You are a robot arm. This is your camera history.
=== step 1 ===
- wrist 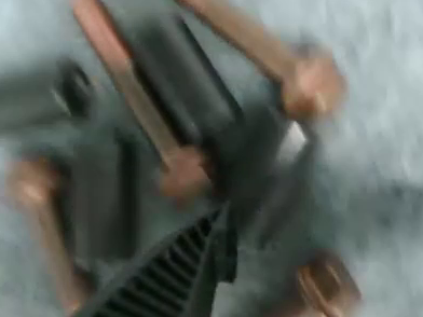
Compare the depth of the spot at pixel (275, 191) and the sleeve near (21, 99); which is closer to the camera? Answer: the spot at pixel (275, 191)
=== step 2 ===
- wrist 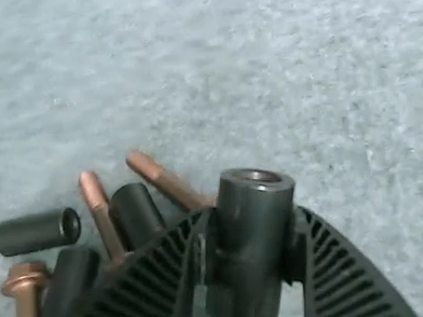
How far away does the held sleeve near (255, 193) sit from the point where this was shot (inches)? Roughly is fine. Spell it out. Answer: five inches
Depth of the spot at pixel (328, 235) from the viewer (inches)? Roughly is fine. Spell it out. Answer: four inches
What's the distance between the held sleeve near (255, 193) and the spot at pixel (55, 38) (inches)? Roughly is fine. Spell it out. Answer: eleven inches
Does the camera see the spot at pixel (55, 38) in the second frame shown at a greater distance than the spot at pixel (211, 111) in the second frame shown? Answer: yes
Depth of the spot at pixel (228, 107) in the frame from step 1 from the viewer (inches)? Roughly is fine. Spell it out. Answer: five inches
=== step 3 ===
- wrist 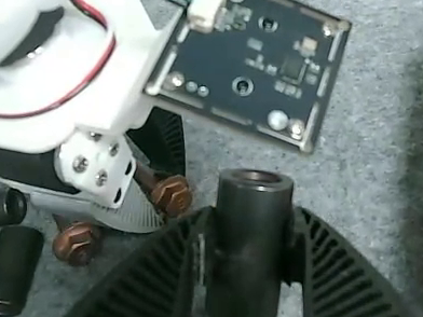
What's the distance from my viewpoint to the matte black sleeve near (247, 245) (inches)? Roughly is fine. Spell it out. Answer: five inches
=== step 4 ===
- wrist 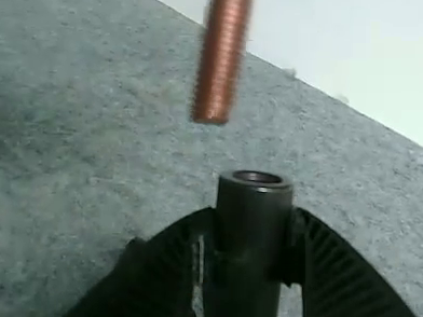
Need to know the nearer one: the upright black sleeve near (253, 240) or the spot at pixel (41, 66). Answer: the upright black sleeve near (253, 240)
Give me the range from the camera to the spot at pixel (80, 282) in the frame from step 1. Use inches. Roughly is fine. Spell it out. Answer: six inches
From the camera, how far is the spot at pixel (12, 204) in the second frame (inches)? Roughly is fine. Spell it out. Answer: eleven inches
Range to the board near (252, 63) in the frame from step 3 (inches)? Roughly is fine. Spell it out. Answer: five inches
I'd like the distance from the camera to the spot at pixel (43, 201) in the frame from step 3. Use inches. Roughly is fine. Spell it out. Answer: seven inches
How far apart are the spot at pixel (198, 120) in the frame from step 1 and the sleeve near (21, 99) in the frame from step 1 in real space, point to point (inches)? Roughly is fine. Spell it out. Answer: two inches
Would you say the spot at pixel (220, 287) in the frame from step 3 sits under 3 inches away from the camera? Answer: no
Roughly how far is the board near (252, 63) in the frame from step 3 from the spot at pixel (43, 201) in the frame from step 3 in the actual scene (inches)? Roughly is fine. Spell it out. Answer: four inches
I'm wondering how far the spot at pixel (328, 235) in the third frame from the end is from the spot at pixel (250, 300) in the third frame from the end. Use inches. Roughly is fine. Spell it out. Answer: one inch
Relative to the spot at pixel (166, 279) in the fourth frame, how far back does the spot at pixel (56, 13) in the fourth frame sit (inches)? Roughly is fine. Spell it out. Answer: fifteen inches
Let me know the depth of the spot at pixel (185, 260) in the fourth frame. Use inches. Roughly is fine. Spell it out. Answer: four inches
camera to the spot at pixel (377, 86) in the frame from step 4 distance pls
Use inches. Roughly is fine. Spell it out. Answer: eighteen inches
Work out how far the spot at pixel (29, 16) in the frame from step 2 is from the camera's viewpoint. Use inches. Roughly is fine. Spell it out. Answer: fifteen inches
